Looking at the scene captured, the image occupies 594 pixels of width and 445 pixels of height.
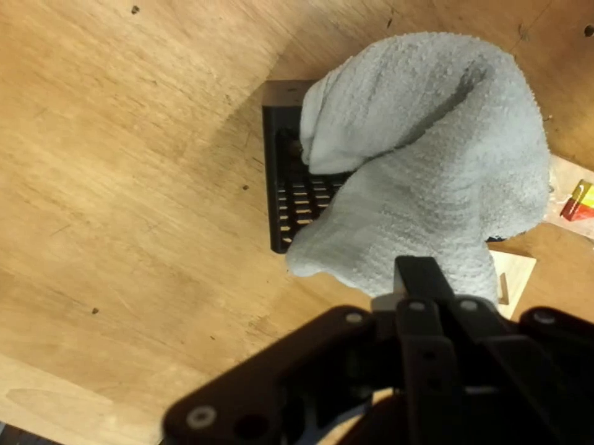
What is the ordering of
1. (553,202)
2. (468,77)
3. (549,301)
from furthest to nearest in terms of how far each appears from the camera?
1. (549,301)
2. (553,202)
3. (468,77)

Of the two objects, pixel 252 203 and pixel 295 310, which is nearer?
pixel 252 203

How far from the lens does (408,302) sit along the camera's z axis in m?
0.13

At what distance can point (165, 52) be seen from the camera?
33.1 centimetres

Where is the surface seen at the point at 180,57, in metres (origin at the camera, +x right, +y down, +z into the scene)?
(-0.082, -0.118, 0.333)

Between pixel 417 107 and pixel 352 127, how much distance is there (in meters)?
0.03

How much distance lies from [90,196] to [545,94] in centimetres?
37.1

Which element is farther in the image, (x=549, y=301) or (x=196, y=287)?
(x=549, y=301)

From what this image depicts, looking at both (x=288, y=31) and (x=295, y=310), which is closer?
(x=288, y=31)

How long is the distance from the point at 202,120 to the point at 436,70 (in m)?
0.21

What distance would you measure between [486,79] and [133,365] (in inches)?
15.25

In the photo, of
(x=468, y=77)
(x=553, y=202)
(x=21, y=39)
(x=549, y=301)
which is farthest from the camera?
(x=549, y=301)

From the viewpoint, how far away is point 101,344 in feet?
1.37

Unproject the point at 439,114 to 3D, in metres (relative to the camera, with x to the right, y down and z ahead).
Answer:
(0.061, -0.046, 0.189)

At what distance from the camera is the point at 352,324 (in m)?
0.12

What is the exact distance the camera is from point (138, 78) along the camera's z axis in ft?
1.10

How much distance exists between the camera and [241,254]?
39.3 centimetres

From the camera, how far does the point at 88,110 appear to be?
0.34 m

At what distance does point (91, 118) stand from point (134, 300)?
0.505 feet

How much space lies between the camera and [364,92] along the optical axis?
0.652 ft

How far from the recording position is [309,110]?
0.700 feet

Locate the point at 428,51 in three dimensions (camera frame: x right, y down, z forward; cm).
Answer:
(5.4, -7.0, 18.3)

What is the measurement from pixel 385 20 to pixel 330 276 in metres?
0.21
